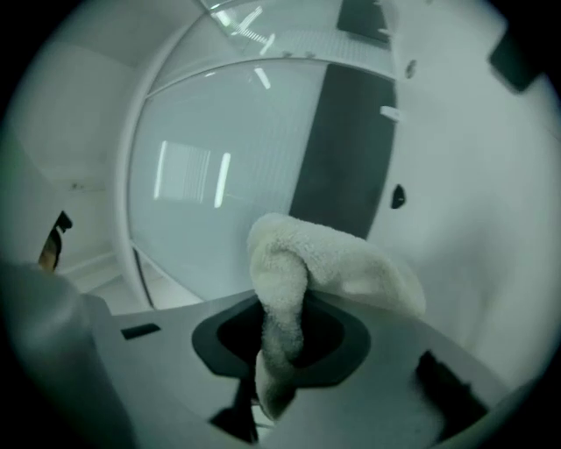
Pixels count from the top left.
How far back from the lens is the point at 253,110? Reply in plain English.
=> It's roughly 404mm from the lens.
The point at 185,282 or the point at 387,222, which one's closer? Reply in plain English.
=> The point at 387,222, it seems.
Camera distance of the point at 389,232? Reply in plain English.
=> Estimated at 266mm.
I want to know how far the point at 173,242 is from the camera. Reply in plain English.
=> Maybe 611mm.
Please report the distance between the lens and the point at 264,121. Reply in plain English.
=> About 405mm.
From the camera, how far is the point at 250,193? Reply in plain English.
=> Around 467mm.
